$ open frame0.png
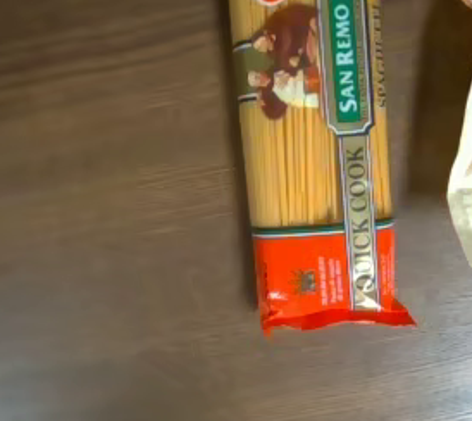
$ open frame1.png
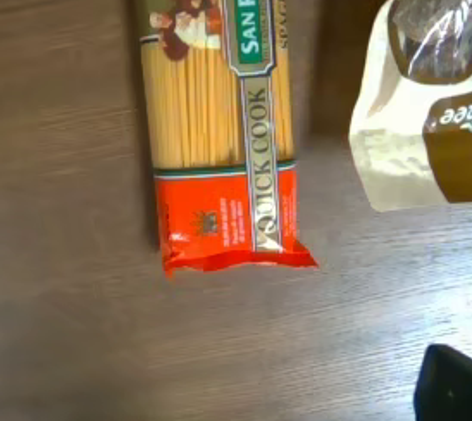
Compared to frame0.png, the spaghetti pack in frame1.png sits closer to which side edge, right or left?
left
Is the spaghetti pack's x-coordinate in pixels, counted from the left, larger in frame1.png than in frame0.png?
no
